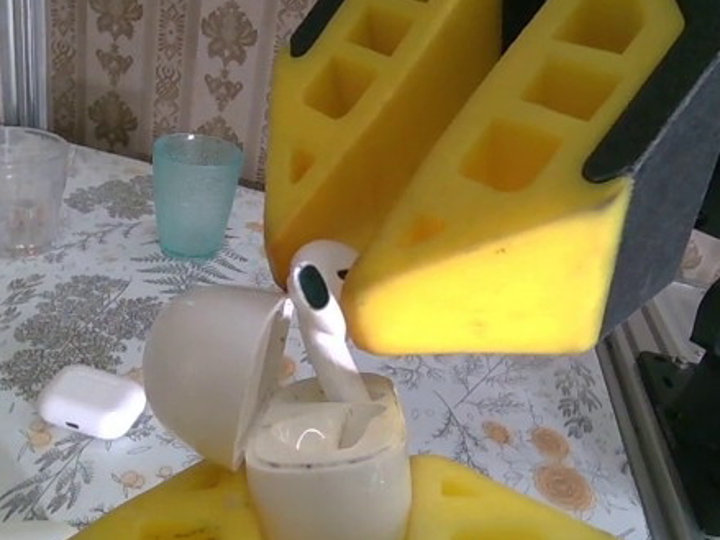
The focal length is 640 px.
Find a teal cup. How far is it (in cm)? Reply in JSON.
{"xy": [197, 168], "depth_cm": 52.6}
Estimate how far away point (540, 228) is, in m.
0.078
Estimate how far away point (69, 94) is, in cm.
81.1
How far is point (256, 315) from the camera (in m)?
0.082
